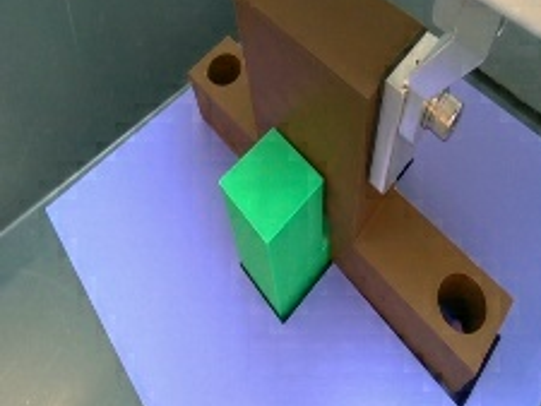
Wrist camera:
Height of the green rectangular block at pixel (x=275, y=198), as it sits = 5.4 cm.
